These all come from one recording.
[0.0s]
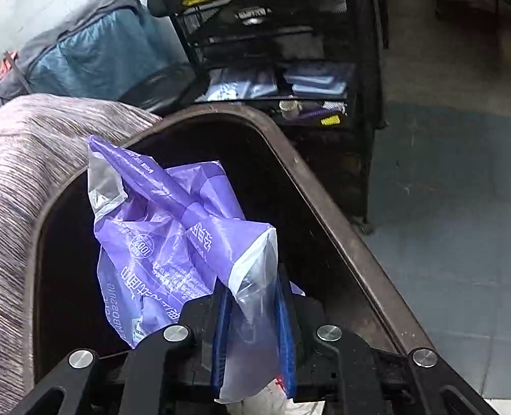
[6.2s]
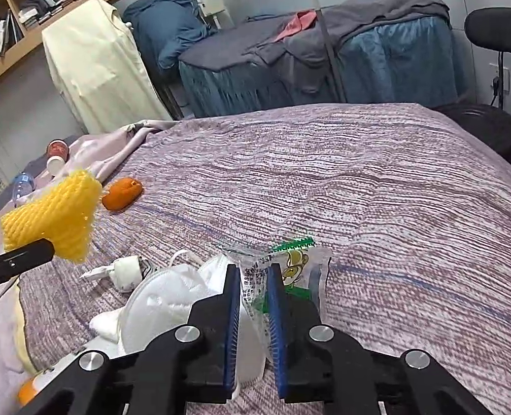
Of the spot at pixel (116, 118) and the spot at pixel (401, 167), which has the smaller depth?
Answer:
The spot at pixel (401, 167).
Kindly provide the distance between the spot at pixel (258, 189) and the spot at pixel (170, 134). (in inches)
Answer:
15.7 inches.
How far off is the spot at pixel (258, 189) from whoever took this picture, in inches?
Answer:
12.0 inches.
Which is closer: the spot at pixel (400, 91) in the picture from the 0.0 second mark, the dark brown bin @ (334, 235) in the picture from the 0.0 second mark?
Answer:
The dark brown bin @ (334, 235) in the picture from the 0.0 second mark.
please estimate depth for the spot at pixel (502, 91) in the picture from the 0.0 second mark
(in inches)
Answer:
41.4 inches.
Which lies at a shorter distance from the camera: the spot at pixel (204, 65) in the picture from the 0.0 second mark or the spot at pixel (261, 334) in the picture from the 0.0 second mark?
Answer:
The spot at pixel (261, 334) in the picture from the 0.0 second mark.
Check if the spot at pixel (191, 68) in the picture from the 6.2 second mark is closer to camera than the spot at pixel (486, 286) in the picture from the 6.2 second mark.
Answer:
No.
